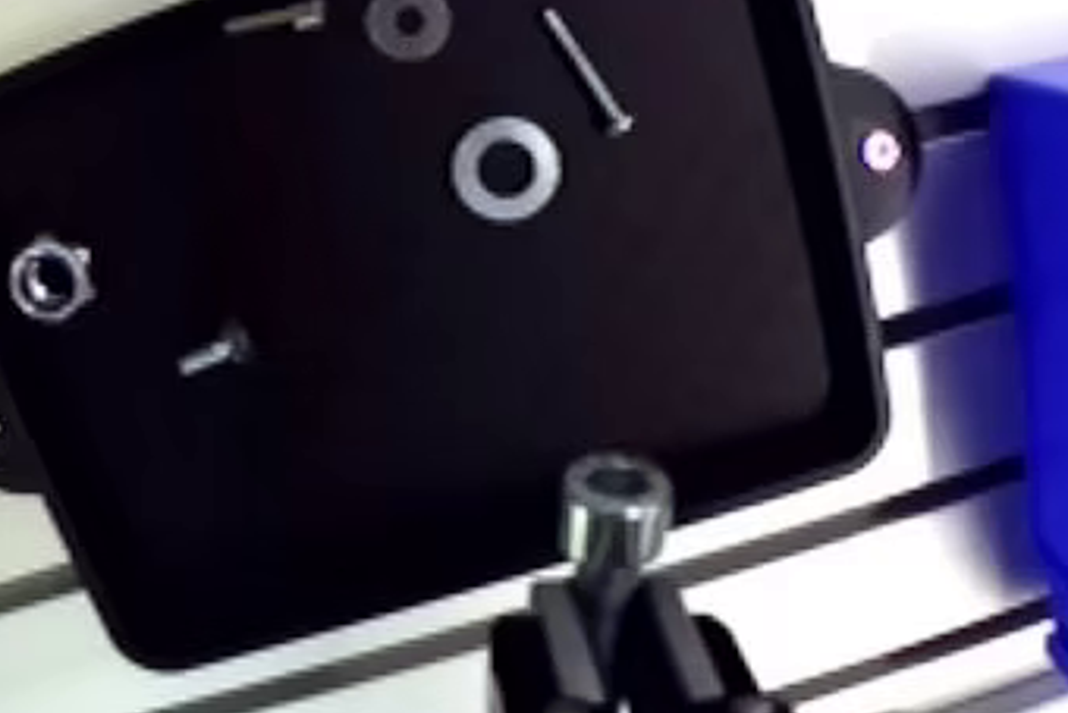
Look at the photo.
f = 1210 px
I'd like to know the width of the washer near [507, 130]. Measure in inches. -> 1 inch
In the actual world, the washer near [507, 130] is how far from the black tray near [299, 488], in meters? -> 0.10 meters
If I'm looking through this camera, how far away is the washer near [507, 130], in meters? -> 0.25 meters
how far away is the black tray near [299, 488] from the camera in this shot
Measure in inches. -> 11 inches
